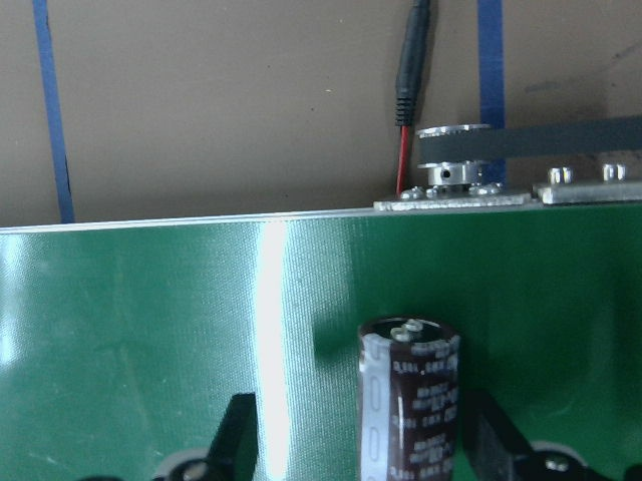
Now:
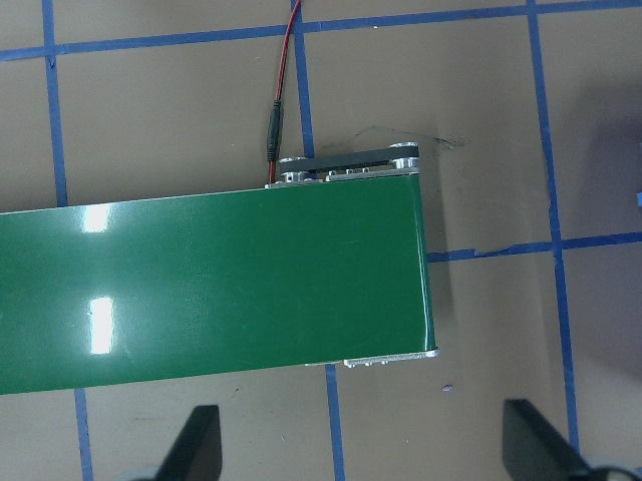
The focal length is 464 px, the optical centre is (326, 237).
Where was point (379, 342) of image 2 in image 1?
out of view
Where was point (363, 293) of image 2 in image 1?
out of view
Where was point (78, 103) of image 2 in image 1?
[76, 25]
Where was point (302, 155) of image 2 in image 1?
[475, 116]
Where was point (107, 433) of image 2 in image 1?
out of view
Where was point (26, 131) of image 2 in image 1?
[13, 79]
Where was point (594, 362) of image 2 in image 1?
out of view
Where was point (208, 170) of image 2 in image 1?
[281, 144]
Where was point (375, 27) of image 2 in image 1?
out of view
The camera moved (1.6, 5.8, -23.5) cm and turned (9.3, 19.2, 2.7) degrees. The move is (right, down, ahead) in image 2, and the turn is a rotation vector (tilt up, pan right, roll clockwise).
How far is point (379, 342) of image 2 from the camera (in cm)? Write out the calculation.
Same point in image 1: out of view, so can't triangulate
Estimated depth ≈ 38.8 cm
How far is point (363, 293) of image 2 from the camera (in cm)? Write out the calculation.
Same point in image 1: out of view, so can't triangulate
Estimated depth ≈ 38.9 cm
